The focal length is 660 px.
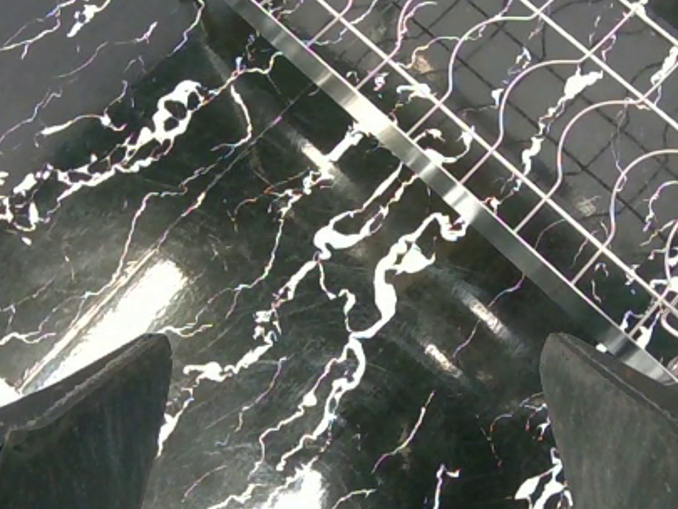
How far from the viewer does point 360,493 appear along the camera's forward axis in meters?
0.35

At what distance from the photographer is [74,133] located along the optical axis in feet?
1.33

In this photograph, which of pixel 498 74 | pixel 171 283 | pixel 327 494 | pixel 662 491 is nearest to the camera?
pixel 662 491

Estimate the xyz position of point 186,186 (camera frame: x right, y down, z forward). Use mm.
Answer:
(-91, -40, 395)

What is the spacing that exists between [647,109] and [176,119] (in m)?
0.29

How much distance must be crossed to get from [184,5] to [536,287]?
28.4 cm

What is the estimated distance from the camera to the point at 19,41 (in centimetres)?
42.5

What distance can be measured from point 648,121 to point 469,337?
178 mm

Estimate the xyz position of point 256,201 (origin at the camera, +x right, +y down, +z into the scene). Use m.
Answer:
(-0.048, -0.031, 0.392)

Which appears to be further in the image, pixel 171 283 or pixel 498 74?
pixel 498 74

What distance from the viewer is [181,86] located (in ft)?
1.35

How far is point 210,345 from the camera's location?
1.213 feet

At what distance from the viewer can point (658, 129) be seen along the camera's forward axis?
0.40 metres

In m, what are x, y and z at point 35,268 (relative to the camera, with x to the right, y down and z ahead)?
(-0.176, 0.008, 0.385)

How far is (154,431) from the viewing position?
0.464ft

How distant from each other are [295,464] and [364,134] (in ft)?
0.64

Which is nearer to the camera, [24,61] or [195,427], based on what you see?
[195,427]

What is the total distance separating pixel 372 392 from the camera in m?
0.36

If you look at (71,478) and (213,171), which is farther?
(213,171)

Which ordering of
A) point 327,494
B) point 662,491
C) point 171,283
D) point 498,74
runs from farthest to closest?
1. point 498,74
2. point 171,283
3. point 327,494
4. point 662,491

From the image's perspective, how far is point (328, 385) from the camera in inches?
14.25

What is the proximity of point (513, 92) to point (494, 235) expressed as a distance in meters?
0.10

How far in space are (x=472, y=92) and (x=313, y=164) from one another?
109 millimetres
